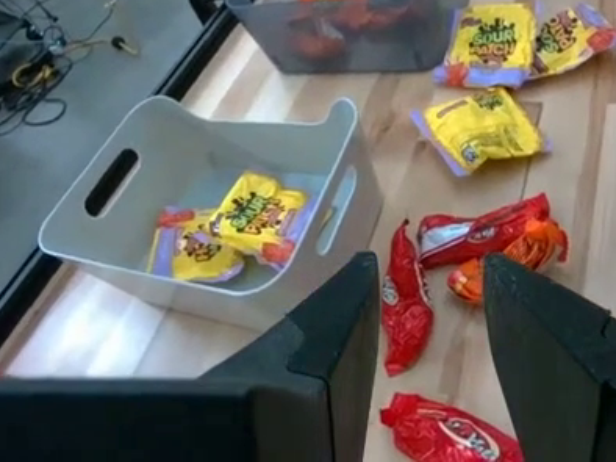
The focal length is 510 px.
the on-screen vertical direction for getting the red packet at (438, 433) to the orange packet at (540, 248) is up
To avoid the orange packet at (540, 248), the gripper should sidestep left.
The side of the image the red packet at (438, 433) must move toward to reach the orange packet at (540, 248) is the right.
